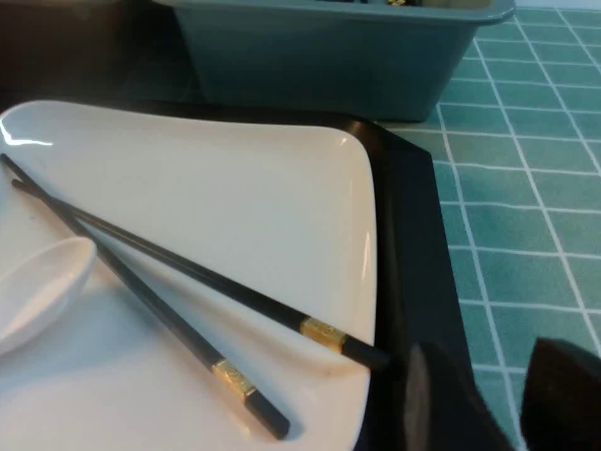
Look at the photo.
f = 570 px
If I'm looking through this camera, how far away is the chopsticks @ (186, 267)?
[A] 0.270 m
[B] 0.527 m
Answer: A
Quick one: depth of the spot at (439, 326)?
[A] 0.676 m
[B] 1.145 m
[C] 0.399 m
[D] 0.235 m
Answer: D
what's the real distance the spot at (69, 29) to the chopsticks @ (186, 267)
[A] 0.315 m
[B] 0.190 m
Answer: B
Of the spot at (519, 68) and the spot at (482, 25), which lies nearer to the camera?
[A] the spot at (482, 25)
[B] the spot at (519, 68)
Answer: A
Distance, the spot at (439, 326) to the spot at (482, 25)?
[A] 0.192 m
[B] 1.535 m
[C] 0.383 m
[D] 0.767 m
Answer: A
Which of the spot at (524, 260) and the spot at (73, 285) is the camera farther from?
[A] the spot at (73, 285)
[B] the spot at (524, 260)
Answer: B
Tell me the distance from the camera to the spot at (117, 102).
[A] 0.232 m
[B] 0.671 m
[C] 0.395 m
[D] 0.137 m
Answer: C
